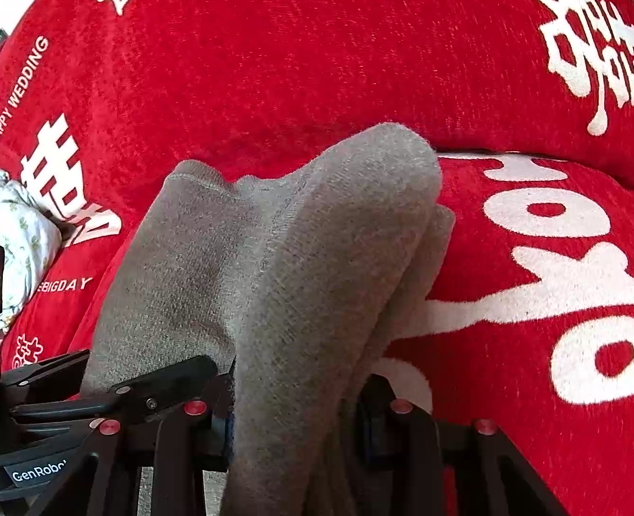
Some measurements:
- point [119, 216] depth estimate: 0.47 metres
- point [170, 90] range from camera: 0.25 metres
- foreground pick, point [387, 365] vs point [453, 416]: Point [453, 416]
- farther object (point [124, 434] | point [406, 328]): Point [406, 328]
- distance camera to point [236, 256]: 0.16 metres
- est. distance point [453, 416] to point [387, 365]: 0.05 metres
